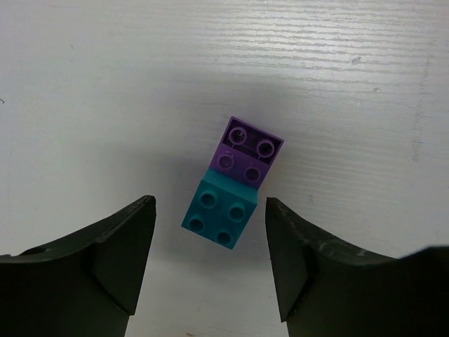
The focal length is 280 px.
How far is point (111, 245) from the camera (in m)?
0.091
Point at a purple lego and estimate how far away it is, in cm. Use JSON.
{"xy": [247, 151], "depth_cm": 15.1}
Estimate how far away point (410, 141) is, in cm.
15.4
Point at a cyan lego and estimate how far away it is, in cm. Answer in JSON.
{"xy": [223, 203], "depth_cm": 14.0}
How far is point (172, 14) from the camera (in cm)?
15.4
